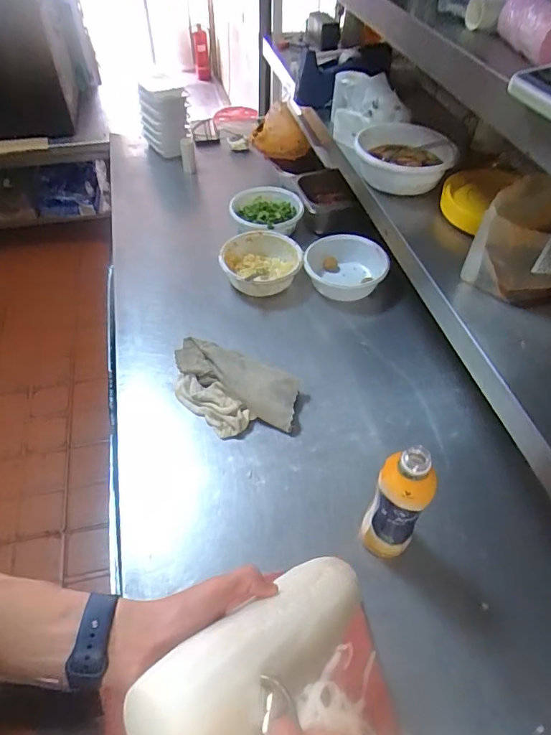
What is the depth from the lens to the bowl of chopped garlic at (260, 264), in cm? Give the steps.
Edges: (218, 262), (302, 262)
Actual span parallel to the image plane ≈ 17.8 cm
Span in the image = 302 - 218 = 84 px
Focal length ≈ 480 px
Depth = focal length * actual span / span in the image = 480 * 17.8 / 84 = 101.7 cm
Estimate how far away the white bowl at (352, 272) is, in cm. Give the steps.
Edges: (303, 265), (390, 265)
Actual span parallel to the image plane ≈ 18.6 cm
Span in the image = 390 - 303 = 87 px
Depth = focal length * actual span / span in the image = 480 * 18.6 / 87 = 102.6 cm
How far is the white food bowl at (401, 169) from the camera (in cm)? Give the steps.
Edges: (354, 153), (458, 153)
Actual span parallel to the image plane ≈ 18.5 cm
Span in the image = 458 - 354 = 104 px
Depth = focal length * actual span / span in the image = 480 * 18.5 / 104 = 85.4 cm
